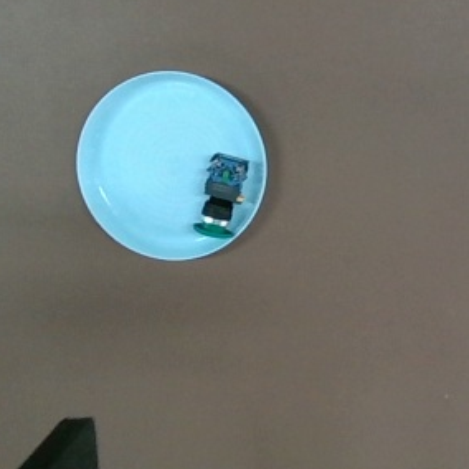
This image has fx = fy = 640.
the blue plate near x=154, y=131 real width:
19 cm
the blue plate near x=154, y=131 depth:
63 cm
